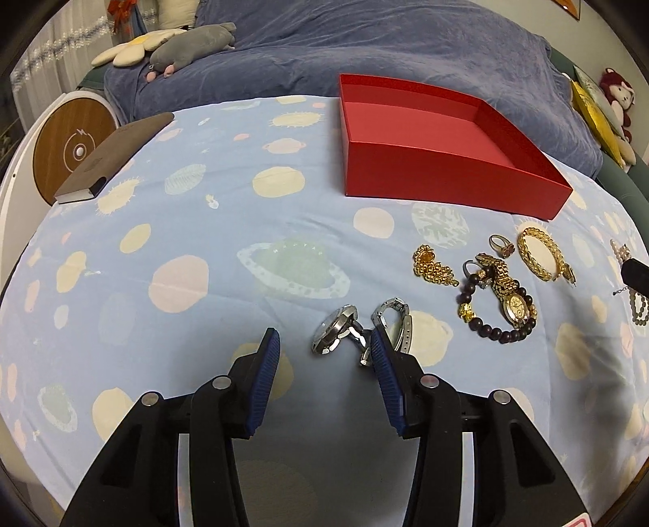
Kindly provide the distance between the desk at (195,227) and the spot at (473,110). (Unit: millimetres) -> 434 millimetres
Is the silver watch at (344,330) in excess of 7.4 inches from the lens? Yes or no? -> No
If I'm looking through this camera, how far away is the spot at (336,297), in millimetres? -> 144 millimetres
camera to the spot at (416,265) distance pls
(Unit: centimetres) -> 15.6 centimetres
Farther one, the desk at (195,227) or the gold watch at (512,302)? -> The desk
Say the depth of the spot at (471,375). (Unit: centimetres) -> 11.7 centimetres
